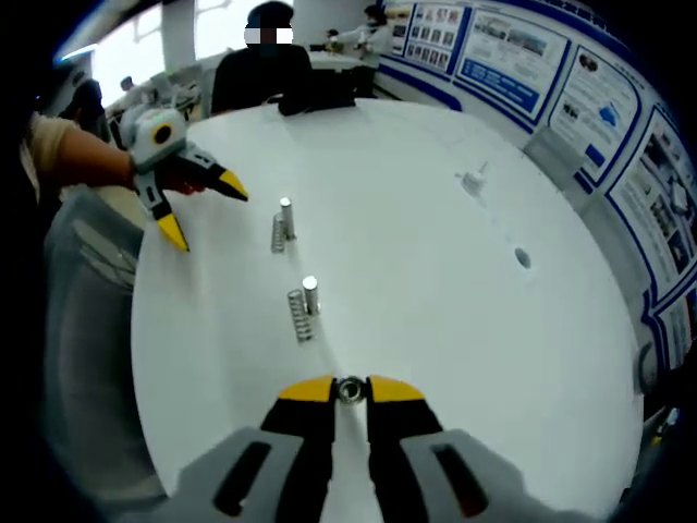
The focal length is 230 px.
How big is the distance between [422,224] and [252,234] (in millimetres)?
235

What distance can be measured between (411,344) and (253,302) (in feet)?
0.564

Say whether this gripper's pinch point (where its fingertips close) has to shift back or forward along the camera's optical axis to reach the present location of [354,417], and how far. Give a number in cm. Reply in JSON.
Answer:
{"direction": "forward", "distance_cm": 5.4}

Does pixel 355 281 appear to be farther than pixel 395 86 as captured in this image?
No

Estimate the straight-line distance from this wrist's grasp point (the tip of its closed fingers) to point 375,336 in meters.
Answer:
0.102

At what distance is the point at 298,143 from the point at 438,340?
1.400 feet

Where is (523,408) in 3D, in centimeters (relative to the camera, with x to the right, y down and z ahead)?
(21.5, 17.5, 18.8)

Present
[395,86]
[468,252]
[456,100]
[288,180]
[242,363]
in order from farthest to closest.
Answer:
[395,86]
[456,100]
[288,180]
[468,252]
[242,363]

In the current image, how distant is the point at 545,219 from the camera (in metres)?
0.410

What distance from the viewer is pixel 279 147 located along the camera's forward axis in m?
0.391

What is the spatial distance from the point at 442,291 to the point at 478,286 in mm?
61

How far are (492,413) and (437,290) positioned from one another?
16.8 cm

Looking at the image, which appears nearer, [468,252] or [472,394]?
[472,394]

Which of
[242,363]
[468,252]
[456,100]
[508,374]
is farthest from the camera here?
[456,100]

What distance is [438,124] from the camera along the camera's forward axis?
0.581 m

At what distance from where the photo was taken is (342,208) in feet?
1.031

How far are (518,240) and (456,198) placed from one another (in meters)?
0.144

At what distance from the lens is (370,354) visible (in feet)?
0.705

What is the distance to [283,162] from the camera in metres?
0.363

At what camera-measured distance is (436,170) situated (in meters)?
0.410

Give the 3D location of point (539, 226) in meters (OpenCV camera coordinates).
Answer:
(0.426, -0.098, 0.387)

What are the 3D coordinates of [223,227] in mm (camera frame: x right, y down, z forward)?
(-175, -57, 275)

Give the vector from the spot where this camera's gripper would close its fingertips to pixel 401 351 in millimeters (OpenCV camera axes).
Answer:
(46, 22, 94)

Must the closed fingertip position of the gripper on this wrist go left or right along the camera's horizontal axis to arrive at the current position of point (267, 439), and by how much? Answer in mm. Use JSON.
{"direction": "left", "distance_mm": 28}

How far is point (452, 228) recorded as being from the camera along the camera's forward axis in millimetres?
325

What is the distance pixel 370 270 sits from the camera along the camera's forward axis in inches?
10.47

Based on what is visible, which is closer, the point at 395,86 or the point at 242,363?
the point at 242,363
